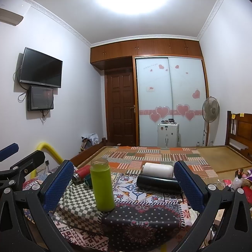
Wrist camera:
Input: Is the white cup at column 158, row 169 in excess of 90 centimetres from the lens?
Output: No
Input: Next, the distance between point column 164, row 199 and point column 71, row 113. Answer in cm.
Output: Approximately 191.1 centimetres
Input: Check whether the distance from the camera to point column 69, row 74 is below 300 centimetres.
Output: Yes
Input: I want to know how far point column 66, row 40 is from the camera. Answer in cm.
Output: Approximately 148.9 centimetres
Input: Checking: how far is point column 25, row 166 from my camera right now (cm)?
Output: Approximately 9.5 centimetres
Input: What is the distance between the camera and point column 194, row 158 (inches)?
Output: Approximately 42.4 inches
